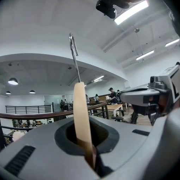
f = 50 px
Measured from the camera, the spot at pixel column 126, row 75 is 406.9 centimeters away.
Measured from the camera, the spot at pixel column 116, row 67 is 298.6 centimeters away.
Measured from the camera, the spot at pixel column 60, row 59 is 104.2 centimeters away.
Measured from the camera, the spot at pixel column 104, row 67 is 200.9 centimeters away.
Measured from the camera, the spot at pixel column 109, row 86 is 556.3 centimeters away.
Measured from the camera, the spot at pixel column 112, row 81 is 533.7 centimeters away.
